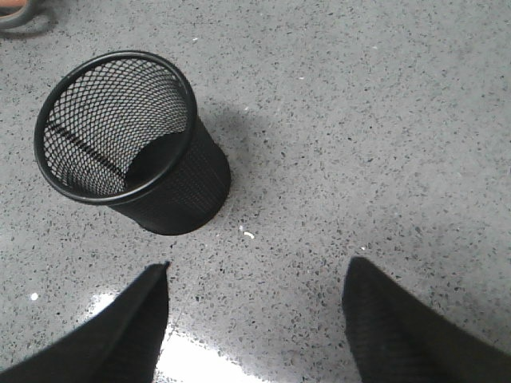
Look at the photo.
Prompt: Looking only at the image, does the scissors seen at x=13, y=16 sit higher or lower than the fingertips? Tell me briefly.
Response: The scissors seen at x=13, y=16 is higher in the image.

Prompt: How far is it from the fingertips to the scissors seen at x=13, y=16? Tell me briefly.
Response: Estimated at 14.6 in.

